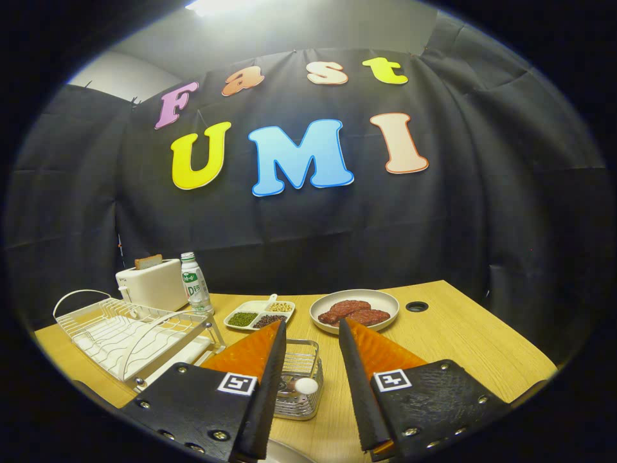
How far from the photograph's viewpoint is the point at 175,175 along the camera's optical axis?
732mm

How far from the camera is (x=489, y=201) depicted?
534mm

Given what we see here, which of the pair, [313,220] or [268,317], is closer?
[268,317]

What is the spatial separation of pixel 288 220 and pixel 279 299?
0.29 metres

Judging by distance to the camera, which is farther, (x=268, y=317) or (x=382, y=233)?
(x=382, y=233)

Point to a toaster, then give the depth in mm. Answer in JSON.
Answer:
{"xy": [152, 284], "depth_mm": 414}

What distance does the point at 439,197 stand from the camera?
24.93 inches

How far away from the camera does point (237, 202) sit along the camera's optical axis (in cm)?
70.8

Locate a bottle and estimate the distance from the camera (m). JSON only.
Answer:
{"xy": [195, 283], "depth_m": 0.455}

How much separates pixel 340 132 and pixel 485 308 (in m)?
0.92

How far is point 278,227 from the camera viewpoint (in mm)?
695

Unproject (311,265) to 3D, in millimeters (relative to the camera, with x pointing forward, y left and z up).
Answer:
(686, -9, -127)

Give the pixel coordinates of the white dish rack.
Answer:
[121,328]

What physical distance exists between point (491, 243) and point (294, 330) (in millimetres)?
719

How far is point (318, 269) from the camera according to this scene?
685 mm

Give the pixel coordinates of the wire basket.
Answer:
(301, 379)

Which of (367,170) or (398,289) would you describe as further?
(367,170)

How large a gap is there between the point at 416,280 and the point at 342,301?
0.34 metres

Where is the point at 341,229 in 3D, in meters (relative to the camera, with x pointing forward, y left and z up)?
(0.676, -0.107, 0.006)

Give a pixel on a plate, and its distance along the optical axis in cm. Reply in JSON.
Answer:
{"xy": [322, 306], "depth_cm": 47.8}

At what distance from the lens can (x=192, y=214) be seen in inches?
28.55

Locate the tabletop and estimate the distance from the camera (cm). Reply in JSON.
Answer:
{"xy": [461, 347], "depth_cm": 22.3}

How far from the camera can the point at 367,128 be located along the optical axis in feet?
2.17
